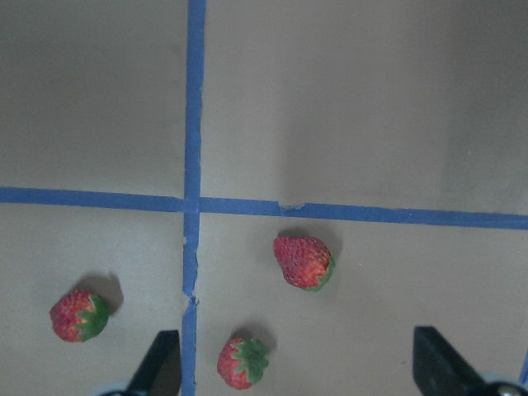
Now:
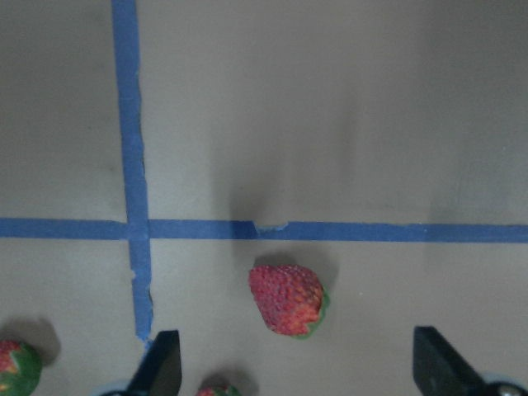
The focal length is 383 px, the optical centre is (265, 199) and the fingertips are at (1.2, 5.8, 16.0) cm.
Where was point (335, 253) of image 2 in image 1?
[340, 229]
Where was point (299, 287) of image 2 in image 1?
[312, 249]
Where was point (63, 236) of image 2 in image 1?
[134, 207]
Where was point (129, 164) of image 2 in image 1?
[189, 154]
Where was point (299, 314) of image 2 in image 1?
[312, 268]
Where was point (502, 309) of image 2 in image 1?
[475, 283]
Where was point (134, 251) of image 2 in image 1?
[187, 221]
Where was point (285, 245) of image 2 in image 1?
[301, 221]
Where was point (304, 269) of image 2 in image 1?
[316, 239]
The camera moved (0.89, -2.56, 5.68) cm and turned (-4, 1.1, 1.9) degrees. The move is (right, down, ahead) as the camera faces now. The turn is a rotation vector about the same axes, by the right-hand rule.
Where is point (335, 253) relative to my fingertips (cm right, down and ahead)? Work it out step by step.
Match in image 1: (340, 229)
Lens distortion: small
Corrected for the turn = (340, 229) rotated by (4, -1.1, -1.9) degrees = (333, 200)
Disparity in y = 200 - 253 = -53 px
Pixels from centre = 200 - 199 = 1 px
Depth = (focal length * move down - pixels from centre * move ahead) / disparity = (383 * (-2.56) - 1 * 5.68) / (-53) = (-980.48 - 5.68) / (-53) = -986.16 / (-53) = 18.6 cm
Right of the camera = (x - centre x) * depth / focal length = (335 - 265) * 18.6 / 383 = 3.4 cm
Down from the camera = (y - centre y) * depth / focal length = (253 - 199) * 18.6 / 383 = 2.6 cm
From the fingertips = (right, down, depth) - fingertips = (3.4, 2.6, 18.6) - (1.2, 5.8, 16.0) = (2.2, -3.2, 2.6) cm
If I closed now, would that point be between the fingertips? no
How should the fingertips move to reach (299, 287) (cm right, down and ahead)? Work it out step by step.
Match in image 1: (312, 249)
Lens distortion: small
Corrected for the turn = (312, 249) rotated by (4, -1.1, -1.9) degrees = (305, 220)
Disparity in y = 220 - 287 = -67 px
Pixels from centre = 220 - 199 = 21 px
Depth = (focal length * move down - pixels from centre * move ahead) / disparity = (383 * (-2.56) - 21 * 5.68) / (-67) = (-980.48 - 119.28) / (-67) = -1099.76 / (-67) = 16.4 cm
Right of the camera = (x - centre x) * depth / focal length = (299 - 265) * 16.4 / 383 = 1.5 cm
Down from the camera = (y - centre y) * depth / focal length = (287 - 199) * 16.4 / 383 = 3.8 cm
From the fingertips = (right, down, depth) - fingertips = (1.5, 3.8, 16.4) - (1.2, 5.8, 16.0) = (0.3, -2.0, 0.4) cm
If I closed now, would that point be between the fingertips? no
